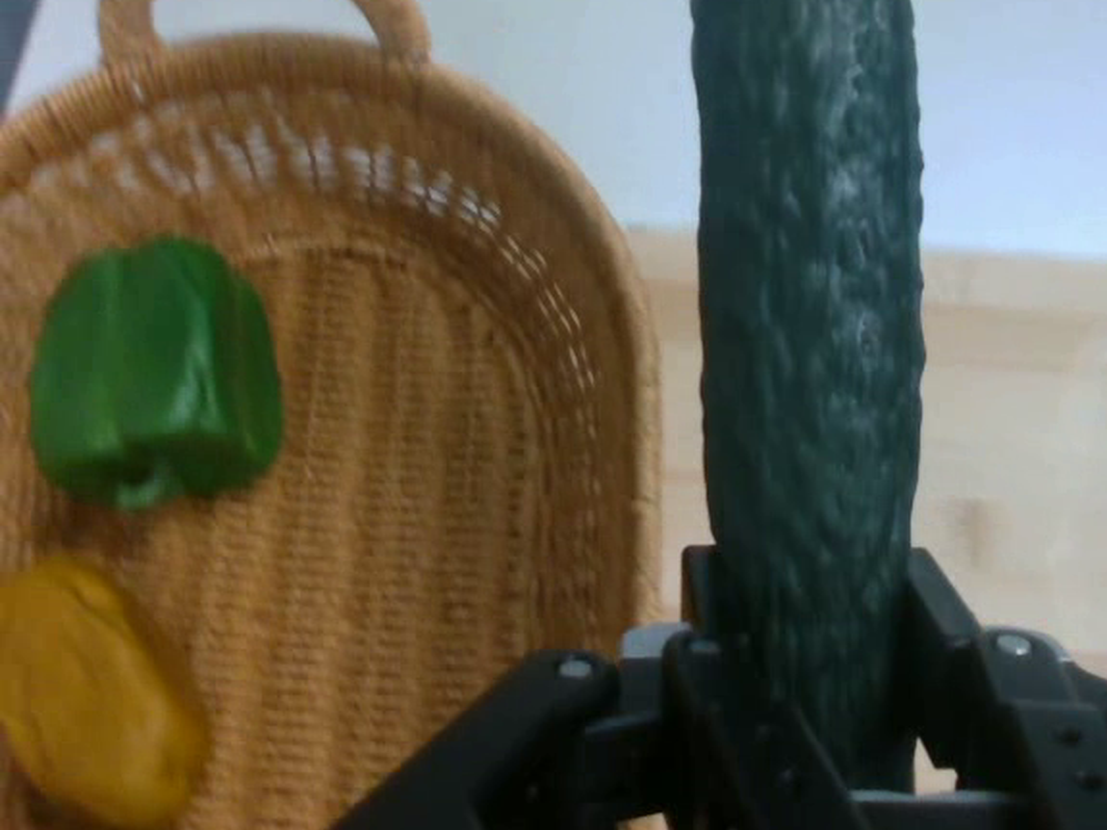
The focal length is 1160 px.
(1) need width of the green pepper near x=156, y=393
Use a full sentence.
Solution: The real width of the green pepper near x=156, y=393 is roughly 7.8 centimeters.
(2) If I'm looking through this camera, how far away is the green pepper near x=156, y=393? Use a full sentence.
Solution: The green pepper near x=156, y=393 lies at roughly 36.0 centimeters from the camera.
